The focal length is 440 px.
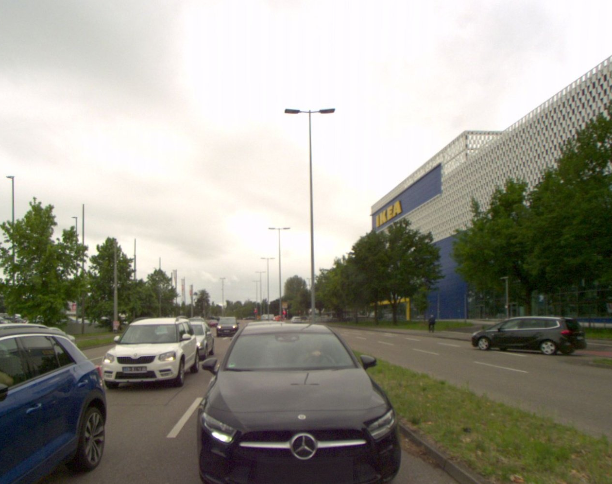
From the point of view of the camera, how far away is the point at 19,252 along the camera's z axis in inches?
1160

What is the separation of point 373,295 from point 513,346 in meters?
51.4

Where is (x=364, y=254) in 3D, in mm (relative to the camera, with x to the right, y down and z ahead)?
(7616, 1998, 63746)

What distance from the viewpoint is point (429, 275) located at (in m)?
64.1

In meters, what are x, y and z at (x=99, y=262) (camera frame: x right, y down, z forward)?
(-22.45, 2.12, 45.69)

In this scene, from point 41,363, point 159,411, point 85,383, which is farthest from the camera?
point 159,411

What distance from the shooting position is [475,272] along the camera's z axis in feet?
140

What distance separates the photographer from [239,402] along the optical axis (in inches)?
151

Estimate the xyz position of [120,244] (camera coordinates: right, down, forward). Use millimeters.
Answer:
(-20955, 192, 47907)

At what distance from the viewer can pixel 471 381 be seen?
11.0 metres

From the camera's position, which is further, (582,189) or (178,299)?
(178,299)

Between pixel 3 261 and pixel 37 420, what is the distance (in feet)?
107

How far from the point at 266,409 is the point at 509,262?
41.0 metres

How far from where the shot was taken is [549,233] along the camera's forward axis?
1338 inches

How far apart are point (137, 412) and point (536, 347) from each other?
17.7m

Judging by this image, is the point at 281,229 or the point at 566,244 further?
the point at 281,229

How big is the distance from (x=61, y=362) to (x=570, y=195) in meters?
34.5

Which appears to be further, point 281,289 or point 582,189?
point 281,289

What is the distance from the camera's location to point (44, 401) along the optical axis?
11.0 ft

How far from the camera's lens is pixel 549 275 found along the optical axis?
35227 mm

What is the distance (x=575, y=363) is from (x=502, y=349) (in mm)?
3813

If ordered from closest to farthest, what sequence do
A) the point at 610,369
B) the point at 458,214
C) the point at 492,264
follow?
the point at 610,369, the point at 492,264, the point at 458,214

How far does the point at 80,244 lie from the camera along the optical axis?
1310 inches
